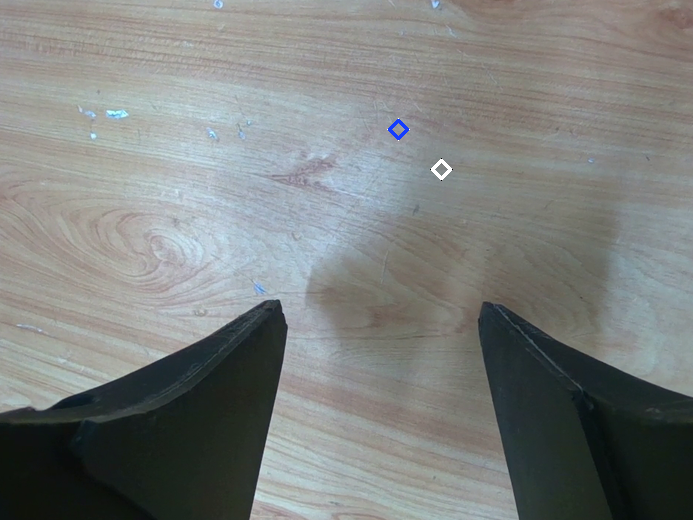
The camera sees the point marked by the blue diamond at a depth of 0.145 m.
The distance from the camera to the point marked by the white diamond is 0.143 m.
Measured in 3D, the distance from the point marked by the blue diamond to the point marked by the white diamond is 0.018 m.
